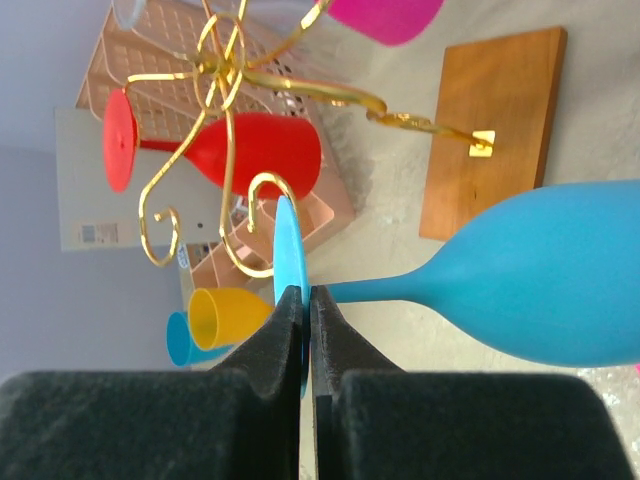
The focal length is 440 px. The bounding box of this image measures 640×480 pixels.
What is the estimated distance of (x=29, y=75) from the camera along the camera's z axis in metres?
0.690

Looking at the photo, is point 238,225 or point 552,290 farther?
point 238,225

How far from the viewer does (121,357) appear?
0.895 meters

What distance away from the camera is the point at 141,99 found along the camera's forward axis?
681mm

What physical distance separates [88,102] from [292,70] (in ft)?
1.060

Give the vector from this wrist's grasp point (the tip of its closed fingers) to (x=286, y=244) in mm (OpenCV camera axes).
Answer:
(-8, -16, 15)

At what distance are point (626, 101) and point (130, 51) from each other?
23.33 inches

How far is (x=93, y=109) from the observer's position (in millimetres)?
642

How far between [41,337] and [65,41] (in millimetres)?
537

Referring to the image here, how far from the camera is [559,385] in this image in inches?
1.32

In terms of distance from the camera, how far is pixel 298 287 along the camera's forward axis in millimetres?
137

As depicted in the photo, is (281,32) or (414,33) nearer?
(414,33)

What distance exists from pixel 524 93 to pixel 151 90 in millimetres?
476

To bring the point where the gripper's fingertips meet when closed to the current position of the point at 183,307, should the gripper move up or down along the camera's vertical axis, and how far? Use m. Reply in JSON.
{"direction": "down", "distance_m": 0.140}

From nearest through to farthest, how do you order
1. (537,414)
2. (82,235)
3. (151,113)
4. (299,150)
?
(537,414)
(299,150)
(82,235)
(151,113)

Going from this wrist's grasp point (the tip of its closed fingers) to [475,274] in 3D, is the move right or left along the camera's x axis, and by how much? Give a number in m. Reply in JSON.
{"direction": "right", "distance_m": 0.061}

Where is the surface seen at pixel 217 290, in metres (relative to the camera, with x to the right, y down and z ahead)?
(-0.138, 0.068, 0.579)

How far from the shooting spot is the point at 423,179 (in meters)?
0.523

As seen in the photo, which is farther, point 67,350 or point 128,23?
point 67,350

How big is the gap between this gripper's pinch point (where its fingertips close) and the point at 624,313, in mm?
110

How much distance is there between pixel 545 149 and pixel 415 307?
0.225m

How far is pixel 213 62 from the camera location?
0.253 m

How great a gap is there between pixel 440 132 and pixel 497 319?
0.277m

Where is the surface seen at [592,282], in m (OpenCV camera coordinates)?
(0.093, 0.015, 0.149)

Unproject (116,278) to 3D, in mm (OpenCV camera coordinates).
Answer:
(-446, 84, 938)

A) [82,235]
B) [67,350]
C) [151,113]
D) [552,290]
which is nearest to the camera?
[552,290]

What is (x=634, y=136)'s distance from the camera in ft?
1.212
